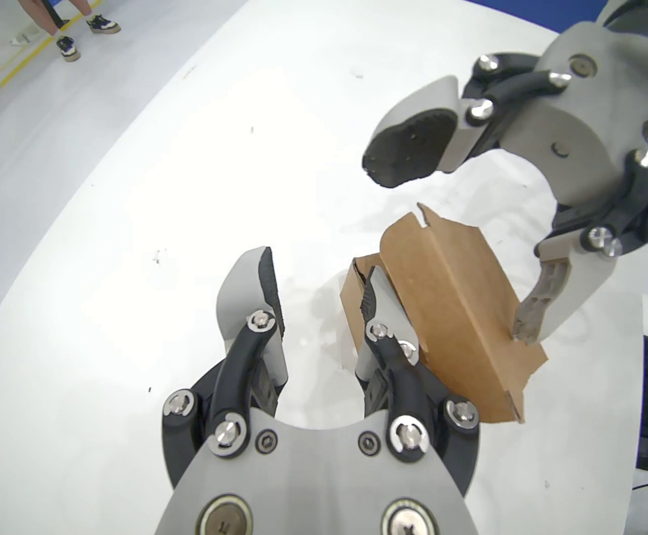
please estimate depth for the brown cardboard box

0.084 metres

